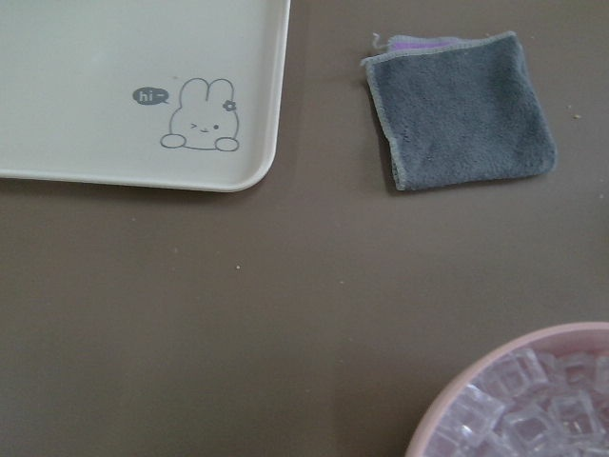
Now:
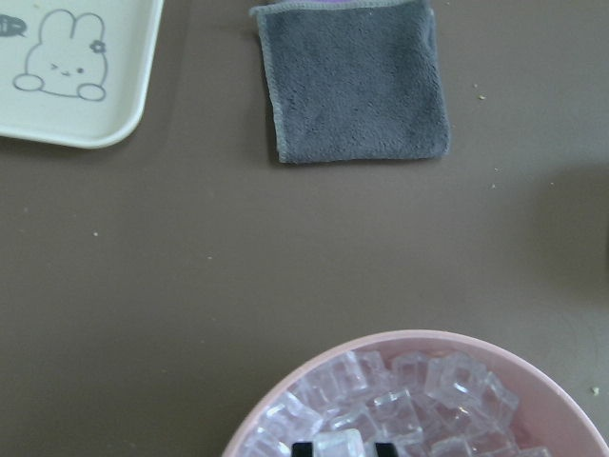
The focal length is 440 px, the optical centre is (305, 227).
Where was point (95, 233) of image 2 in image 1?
[238, 267]
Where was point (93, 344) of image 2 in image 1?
[247, 368]
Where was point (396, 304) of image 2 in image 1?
[526, 315]
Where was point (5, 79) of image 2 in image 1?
[153, 140]
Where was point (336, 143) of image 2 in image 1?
[451, 168]
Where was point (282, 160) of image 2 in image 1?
[401, 188]
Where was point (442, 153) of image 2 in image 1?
[549, 169]
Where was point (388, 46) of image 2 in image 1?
[485, 79]
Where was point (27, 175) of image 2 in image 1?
[178, 219]
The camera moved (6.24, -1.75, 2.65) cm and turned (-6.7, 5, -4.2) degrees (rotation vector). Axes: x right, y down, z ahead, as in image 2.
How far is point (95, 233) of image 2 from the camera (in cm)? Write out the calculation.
Match in image 1: (238, 267)
Lens distortion: small
Without the rotation = (238, 267) rotated by (6.7, -5, 4.2) degrees = (197, 209)
Parallax in x = 197 - 95 = 102 px
Pixels from centre = 197 - 305 = -108 px
Depth = (focal length · move right - pixels from centre · move ahead) / parallax = (440 · 6.24 - (-108) · 2.65) / 102 = (2745.6 - (-286.2)) / 102 = 3031.8 / 102 = 29.7 cm
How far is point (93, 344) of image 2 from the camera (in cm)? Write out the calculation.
Match in image 1: (247, 368)
Lens distortion: small
Without the rotation = (247, 368) rotated by (6.7, -5, 4.2) degrees = (201, 309)
Parallax in x = 201 - 93 = 108 px
Pixels from centre = 201 - 305 = -104 px
Depth = (focal length · move right - pixels from centre · move ahead) / parallax = (440 · 6.24 - (-104) · 2.65) / 108 = (2745.6 - (-275.6)) / 108 = 3021.2 / 108 = 28.0 cm
